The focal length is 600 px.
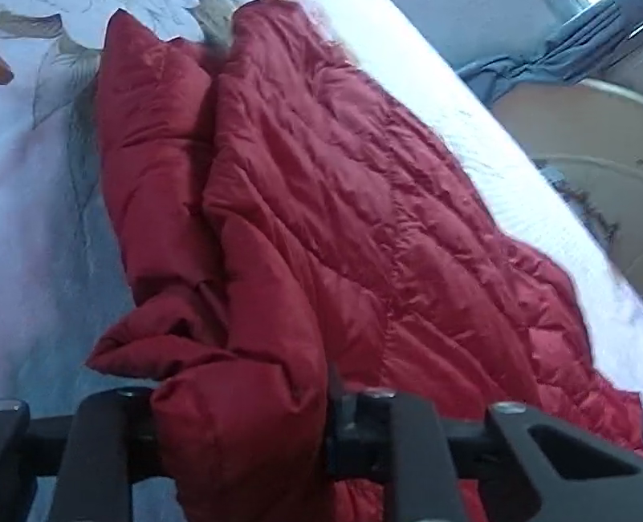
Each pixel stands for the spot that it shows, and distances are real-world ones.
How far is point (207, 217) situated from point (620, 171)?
69.55 inches

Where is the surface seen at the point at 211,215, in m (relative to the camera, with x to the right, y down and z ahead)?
(-0.026, -0.011, 0.144)

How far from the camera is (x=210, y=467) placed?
0.348 feet

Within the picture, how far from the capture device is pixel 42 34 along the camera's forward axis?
0.215m

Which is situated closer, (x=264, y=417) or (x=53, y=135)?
(x=264, y=417)

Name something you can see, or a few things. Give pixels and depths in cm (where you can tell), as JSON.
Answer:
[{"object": "jacket", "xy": [315, 203]}, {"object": "round cream panel", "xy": [636, 179], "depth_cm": 165.3}]

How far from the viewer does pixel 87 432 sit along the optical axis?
8.9 centimetres

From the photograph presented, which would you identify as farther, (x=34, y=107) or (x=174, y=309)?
(x=34, y=107)

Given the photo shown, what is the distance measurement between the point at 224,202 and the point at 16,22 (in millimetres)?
138

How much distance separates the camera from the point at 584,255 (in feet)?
2.589

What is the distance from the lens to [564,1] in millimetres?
1422

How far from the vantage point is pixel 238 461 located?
108 millimetres

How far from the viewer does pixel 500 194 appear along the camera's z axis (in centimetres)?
60.7

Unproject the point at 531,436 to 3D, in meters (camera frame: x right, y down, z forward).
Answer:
(0.035, 0.029, 0.095)

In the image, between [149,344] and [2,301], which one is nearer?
[149,344]

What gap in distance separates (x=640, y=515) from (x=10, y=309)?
6.20 inches

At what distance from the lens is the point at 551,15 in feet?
4.746

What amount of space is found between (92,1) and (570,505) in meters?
0.274
